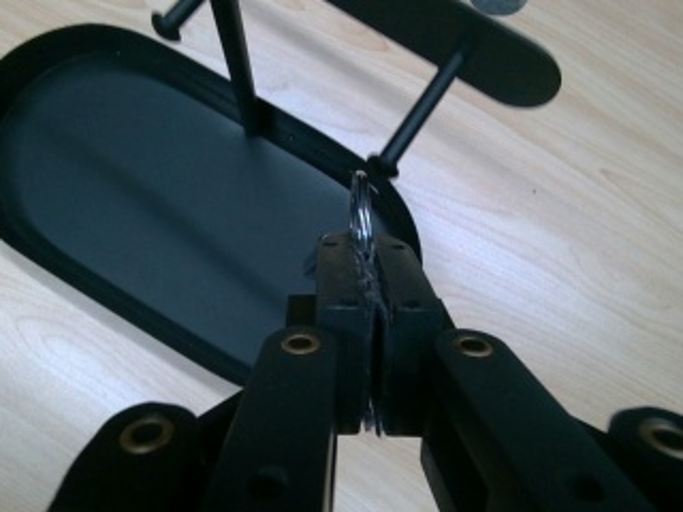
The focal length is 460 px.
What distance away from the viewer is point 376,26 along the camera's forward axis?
135 millimetres

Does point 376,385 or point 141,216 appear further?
point 141,216

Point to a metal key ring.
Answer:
(361, 220)

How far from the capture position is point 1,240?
28.7cm

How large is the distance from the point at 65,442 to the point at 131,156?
0.602 feet

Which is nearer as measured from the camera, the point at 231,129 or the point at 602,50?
the point at 231,129

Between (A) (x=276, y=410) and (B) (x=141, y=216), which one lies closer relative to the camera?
(A) (x=276, y=410)

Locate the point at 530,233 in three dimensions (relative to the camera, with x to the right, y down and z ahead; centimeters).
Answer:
(12.8, -1.5, 32.0)

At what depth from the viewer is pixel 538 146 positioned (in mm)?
331

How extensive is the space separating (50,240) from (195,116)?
0.12 m

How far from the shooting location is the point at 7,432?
269mm

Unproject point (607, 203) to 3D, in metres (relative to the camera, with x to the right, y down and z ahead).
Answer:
(0.184, -0.036, 0.329)

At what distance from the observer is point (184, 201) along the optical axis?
298 mm

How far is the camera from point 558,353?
0.31 meters

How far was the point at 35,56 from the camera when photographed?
289mm

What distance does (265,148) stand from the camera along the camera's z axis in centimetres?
30.8

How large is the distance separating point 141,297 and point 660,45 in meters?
0.41

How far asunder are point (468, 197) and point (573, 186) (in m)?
0.07
